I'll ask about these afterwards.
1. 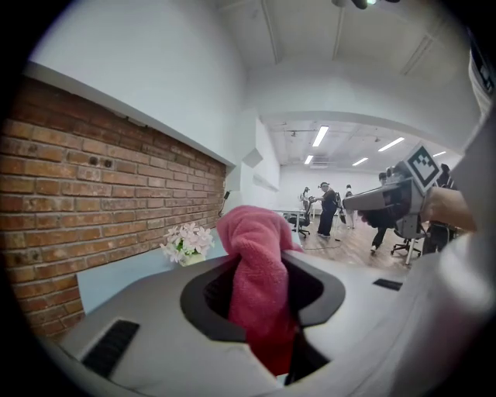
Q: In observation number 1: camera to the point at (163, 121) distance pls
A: 41.6 cm.
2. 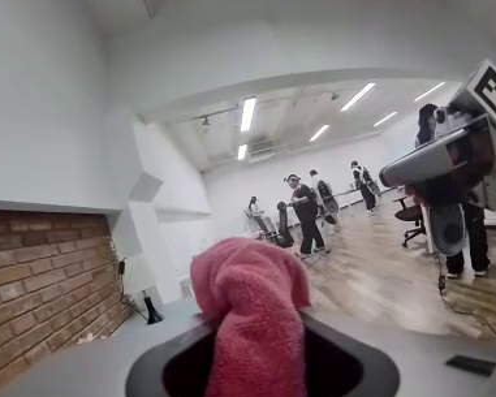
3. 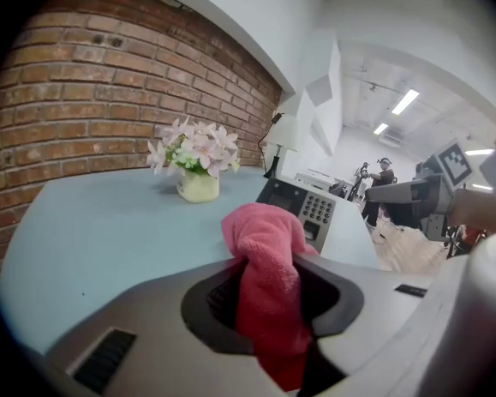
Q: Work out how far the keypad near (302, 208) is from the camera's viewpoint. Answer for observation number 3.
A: 23.1 cm.
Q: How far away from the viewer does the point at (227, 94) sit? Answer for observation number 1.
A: 90.4 cm.
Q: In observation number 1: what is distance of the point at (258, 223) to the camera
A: 9.4 cm.
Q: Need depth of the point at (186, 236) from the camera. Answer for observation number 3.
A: 20.7 cm.
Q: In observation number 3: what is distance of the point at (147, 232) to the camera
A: 19.0 cm.
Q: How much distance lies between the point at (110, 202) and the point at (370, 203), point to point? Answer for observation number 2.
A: 536.4 cm.
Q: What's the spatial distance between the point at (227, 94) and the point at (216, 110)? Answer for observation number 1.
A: 31.9 cm.
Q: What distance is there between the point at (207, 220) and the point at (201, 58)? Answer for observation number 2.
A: 358.9 cm.
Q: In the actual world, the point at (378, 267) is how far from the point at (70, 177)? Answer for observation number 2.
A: 287.8 cm.
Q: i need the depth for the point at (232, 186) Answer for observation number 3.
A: 47.3 cm.
